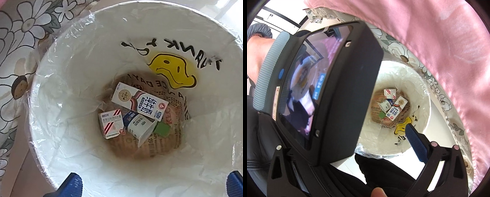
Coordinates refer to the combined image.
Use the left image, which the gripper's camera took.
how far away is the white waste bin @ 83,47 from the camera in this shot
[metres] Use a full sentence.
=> The camera sees the white waste bin @ 83,47 at a depth of 0.197 metres.
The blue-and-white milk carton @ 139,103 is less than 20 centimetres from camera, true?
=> No
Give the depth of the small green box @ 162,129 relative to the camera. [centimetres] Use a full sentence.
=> Seen from the camera, the small green box @ 162,129 lies at a depth of 40.0 centimetres.
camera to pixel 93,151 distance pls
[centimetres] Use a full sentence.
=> The z-distance from the camera to pixel 93,151 is 28.8 centimetres.
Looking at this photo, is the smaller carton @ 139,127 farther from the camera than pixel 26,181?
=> No
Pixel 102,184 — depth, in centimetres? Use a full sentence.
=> The camera sees pixel 102,184 at a depth of 21.9 centimetres.
